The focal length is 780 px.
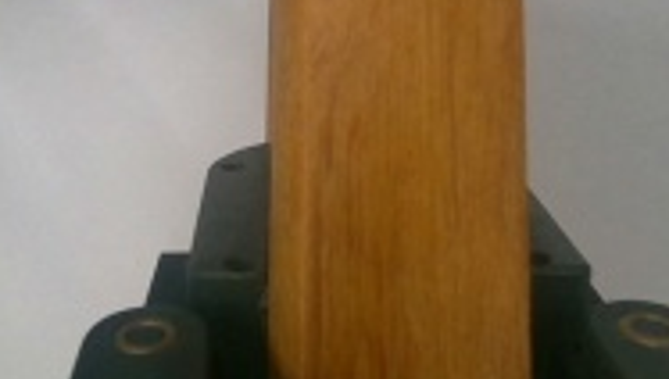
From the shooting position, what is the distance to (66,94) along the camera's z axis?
22.9 cm

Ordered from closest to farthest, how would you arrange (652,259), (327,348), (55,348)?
(327,348)
(652,259)
(55,348)

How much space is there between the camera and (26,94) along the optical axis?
0.233m

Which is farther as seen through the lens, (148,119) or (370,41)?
(148,119)

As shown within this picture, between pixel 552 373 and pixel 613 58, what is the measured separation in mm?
131

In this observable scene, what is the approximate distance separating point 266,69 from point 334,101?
14.9 cm

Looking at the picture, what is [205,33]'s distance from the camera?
221 millimetres

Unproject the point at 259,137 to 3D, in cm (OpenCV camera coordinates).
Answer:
(-2.1, -1.4, 21.2)

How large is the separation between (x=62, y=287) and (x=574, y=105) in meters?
0.148

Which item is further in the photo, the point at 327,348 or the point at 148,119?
the point at 148,119

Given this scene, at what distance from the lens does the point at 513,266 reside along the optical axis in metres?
0.070

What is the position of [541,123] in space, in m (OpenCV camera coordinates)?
(0.051, -0.017, 0.195)

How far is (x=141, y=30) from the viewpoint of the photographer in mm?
226

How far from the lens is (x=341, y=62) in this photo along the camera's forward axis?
0.229ft

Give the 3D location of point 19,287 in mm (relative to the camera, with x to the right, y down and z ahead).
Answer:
(-93, 29, 225)

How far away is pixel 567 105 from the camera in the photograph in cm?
19.4

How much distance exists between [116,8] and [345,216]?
0.599 feet

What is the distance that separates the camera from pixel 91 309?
8.59 inches

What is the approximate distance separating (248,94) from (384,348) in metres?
0.155

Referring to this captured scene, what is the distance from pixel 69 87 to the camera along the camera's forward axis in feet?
0.752

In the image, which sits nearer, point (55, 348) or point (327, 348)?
point (327, 348)

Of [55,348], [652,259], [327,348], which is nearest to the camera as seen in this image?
[327,348]

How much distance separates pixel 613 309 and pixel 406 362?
25mm
